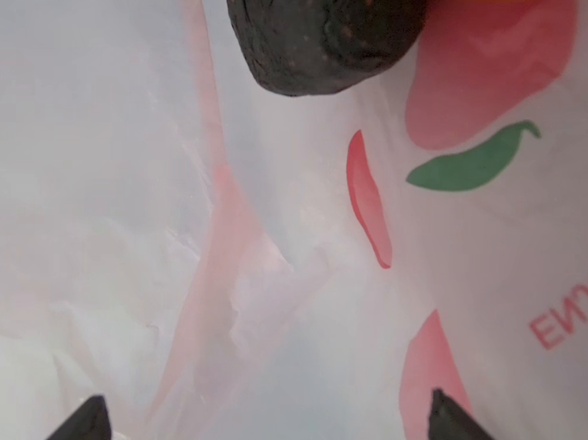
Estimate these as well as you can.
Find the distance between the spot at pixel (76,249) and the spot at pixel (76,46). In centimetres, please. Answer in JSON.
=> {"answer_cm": 19.8}
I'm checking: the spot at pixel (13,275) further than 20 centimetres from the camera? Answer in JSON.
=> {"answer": true}
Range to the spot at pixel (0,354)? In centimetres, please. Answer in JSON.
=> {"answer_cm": 43.4}
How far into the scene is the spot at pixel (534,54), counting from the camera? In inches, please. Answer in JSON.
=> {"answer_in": 3.8}
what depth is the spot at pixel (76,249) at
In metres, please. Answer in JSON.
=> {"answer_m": 0.419}
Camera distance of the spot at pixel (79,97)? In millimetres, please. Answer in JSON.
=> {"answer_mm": 367}
